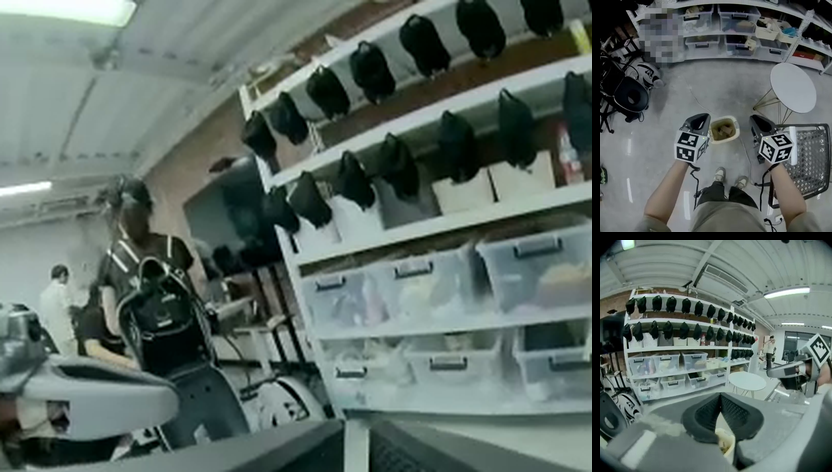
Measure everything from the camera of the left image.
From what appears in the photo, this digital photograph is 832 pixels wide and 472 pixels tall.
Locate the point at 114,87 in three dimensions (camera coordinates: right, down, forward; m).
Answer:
(-1.728, -1.407, 2.716)

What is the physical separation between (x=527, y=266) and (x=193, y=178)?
322.2 cm

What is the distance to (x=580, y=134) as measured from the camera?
0.747 meters

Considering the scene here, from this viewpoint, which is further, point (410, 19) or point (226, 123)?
point (226, 123)

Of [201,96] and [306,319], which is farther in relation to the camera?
[201,96]

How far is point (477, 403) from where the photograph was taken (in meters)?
1.121

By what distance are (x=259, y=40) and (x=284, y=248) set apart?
2089 millimetres

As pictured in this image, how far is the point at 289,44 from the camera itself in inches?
87.59

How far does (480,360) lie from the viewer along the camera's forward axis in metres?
1.058

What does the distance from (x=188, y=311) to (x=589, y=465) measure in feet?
5.598

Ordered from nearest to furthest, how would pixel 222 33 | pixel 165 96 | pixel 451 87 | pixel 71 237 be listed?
pixel 451 87 → pixel 222 33 → pixel 165 96 → pixel 71 237

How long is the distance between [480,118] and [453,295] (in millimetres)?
793

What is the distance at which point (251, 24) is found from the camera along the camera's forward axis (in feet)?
7.926

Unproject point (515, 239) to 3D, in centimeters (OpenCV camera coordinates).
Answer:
(74.3, -0.3, 90.2)

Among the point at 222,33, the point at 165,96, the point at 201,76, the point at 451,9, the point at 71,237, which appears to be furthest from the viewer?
the point at 71,237

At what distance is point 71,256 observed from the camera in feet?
16.603

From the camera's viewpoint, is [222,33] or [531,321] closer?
[531,321]

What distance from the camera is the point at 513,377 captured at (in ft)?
3.597

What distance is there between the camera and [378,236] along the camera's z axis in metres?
1.352

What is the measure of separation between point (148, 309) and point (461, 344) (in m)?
1.511

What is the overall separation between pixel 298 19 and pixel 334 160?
55.42 inches

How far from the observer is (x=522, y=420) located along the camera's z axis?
3.482 ft

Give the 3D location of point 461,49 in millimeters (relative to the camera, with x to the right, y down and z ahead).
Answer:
(818, -1010, 1381)
